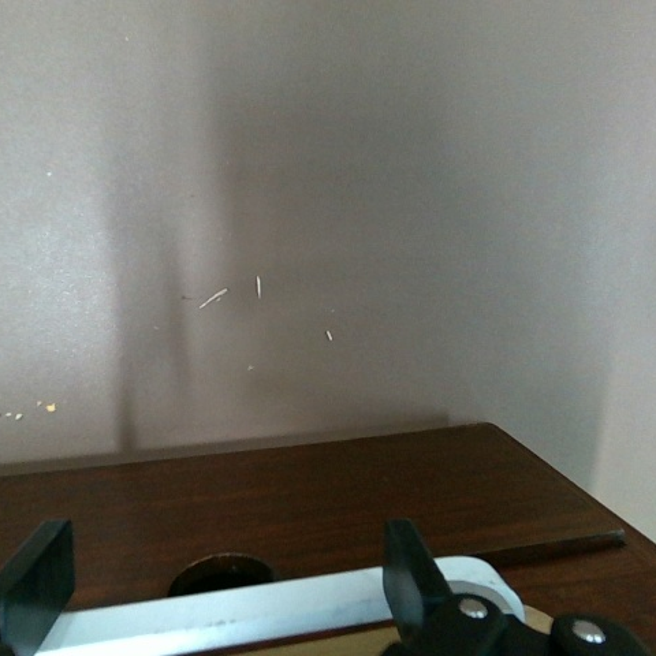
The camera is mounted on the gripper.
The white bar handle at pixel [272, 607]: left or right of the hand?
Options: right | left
right

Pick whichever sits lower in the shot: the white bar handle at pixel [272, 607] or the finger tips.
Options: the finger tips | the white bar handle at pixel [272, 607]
the white bar handle at pixel [272, 607]

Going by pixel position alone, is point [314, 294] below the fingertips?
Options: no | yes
no

